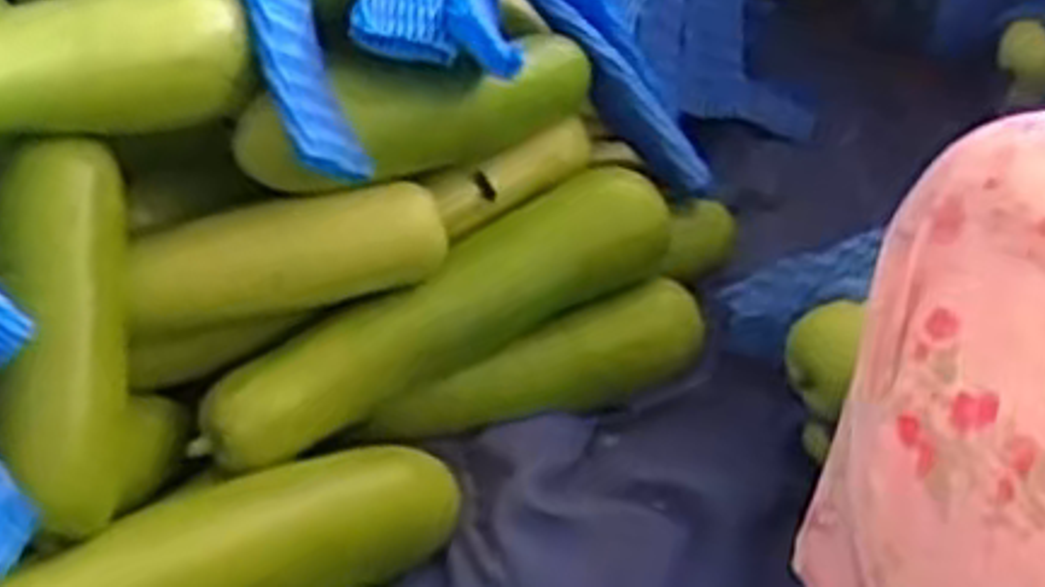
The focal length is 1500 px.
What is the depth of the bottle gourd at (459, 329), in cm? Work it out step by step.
Endpoints: (203, 431), (665, 199)
True span ≈ 28.0 cm
Span in pixels = √((665 − 203)² + (431 − 199)²) = 517 px
Depth = focal length × true span / span in pixels = 1500 × 28.0 / 517 = 81.2 cm
